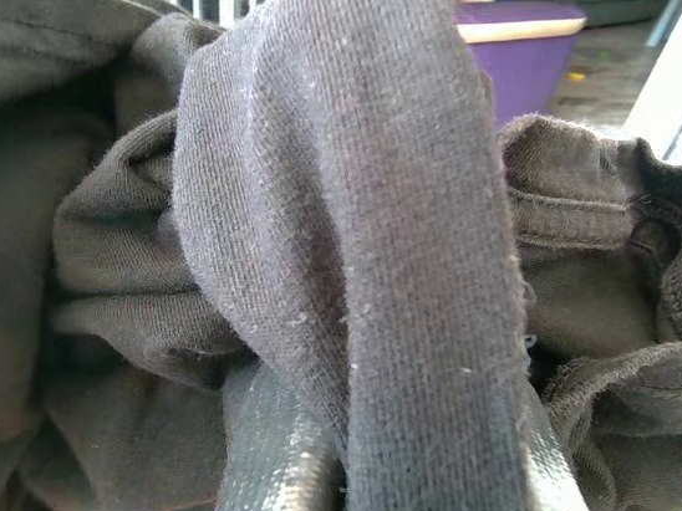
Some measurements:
Query: What's the range from the camera to point x=641, y=455?
[a] 17.0 centimeters
[b] 11.3 centimeters
[c] 39.0 centimeters
[d] 25.8 centimeters
Result: b
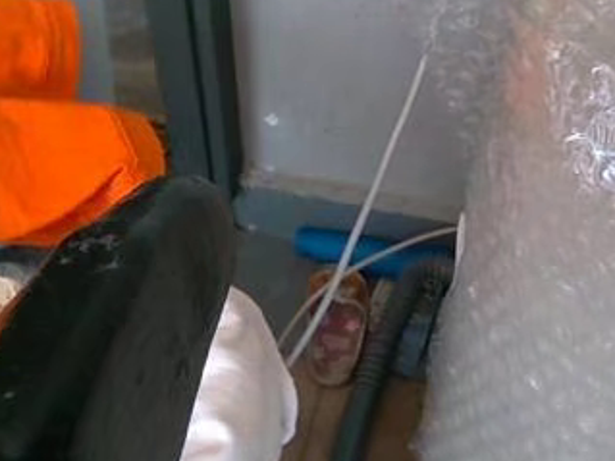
Query: What's the range from the camera to point x=162, y=367?
[a] 13.2 centimeters
[b] 8.1 centimeters
[c] 5.0 centimeters
Result: b
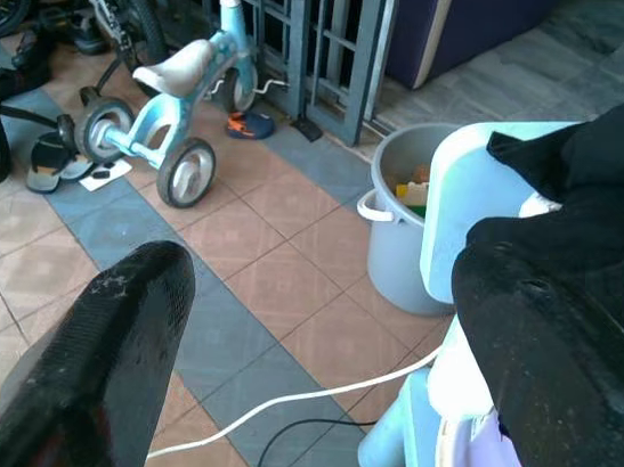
Query: What's the range from the camera to point x=112, y=93?
[a] 142.7 centimeters
[b] 291.7 centimeters
Result: a
